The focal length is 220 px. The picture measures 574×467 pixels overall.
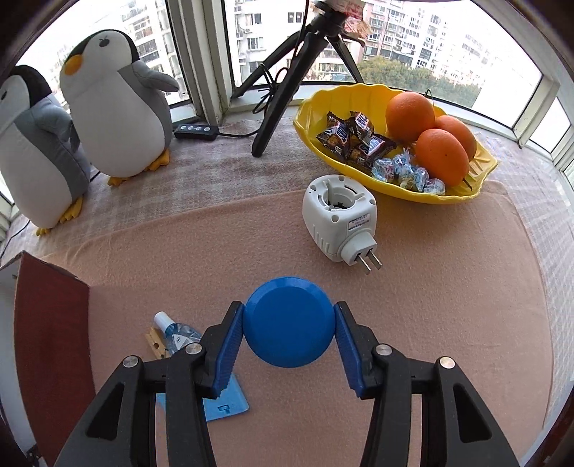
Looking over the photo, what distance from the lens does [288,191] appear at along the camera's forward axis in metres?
0.225

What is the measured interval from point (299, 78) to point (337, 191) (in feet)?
0.442

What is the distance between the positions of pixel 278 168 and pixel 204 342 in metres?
0.204

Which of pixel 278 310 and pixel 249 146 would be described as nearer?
pixel 278 310

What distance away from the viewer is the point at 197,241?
7.82 inches

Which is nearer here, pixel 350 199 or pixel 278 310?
pixel 278 310

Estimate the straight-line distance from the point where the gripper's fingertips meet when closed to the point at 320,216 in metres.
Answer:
0.069

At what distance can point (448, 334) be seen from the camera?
16.1 cm

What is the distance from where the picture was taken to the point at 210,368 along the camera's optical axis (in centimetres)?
6.8

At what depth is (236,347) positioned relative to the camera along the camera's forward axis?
93mm

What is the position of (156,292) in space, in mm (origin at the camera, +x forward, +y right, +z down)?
(178, -123, 40)

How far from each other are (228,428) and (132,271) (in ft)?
0.570

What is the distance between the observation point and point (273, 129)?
224mm

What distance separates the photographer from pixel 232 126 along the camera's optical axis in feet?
0.888

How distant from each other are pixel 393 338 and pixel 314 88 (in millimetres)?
361

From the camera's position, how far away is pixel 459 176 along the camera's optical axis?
0.616 feet

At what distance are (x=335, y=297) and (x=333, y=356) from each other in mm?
50

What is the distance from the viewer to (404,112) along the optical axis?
214mm

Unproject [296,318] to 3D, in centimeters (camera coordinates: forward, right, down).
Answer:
(10.4, 0.4, 3.3)

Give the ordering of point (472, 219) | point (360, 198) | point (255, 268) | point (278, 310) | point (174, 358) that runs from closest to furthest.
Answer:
1. point (174, 358)
2. point (278, 310)
3. point (360, 198)
4. point (255, 268)
5. point (472, 219)

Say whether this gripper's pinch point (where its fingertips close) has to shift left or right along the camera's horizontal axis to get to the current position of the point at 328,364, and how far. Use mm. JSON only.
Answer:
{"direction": "right", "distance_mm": 31}

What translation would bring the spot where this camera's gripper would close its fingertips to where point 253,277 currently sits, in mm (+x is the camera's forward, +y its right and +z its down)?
(56, -30, -13)

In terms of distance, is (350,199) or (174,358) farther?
(350,199)

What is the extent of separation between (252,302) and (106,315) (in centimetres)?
18.4

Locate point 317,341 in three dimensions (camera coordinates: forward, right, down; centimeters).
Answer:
(10.2, 1.5, 4.5)

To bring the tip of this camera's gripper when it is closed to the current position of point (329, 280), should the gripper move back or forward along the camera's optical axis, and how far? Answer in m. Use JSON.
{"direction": "forward", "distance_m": 0.056}

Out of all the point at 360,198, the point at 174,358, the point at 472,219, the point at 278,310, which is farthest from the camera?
the point at 472,219
